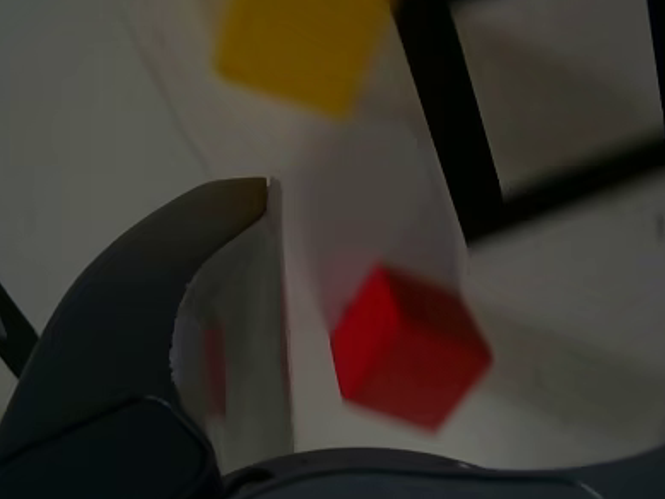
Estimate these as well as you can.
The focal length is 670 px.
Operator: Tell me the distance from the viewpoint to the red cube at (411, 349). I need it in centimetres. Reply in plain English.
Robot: From the viewpoint of this photo, the red cube at (411, 349) is 24.0 cm away.
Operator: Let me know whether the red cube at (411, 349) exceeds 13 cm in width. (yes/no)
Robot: no
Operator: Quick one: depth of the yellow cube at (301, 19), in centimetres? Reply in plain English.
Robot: The yellow cube at (301, 19) has a depth from the camera of 17.7 cm.
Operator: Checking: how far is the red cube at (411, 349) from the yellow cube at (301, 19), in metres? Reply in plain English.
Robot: Between the red cube at (411, 349) and the yellow cube at (301, 19), the distance is 0.123 m.
